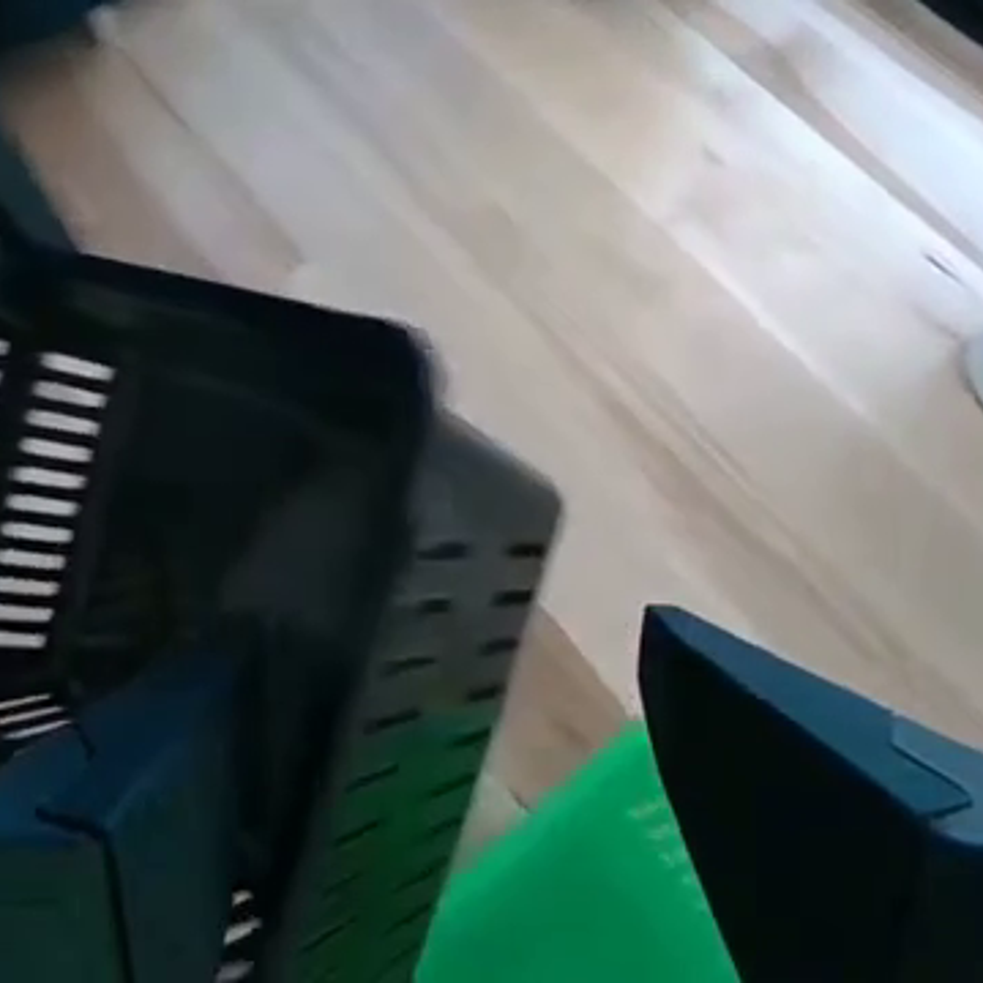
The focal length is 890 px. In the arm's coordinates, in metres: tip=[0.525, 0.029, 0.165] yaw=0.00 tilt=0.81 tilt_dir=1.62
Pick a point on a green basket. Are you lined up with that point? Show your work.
Green basket: at (577, 905)
Where the gripper would land if lowered vertically: (445, 805)
Offset right in the image ≈ 0.037 m
Offset up in the image ≈ -0.027 m
Image right, in the arm's axes = (cos(yaw), sin(yaw)) = (cos(0.00), sin(0.00)) = (1.000, 0.000)
Image up, in the arm's axes = (-sin(yaw), cos(yaw)) = (0.000, 1.000)
Move = offset right × image right + offset up × image up = 0.037 × (1.000, 0.000) + (-0.027) × (0.000, 1.000) = (0.037, -0.027) m
Goal = tip + move = (0.525, 0.029) + (0.037, -0.027) = (0.562, 0.002) m
Distance to move = √(0.037² + (-0.027)²) = 0.046 m
Lined up (within 0.02 m)? 0.046 ≥ 0.02, so no
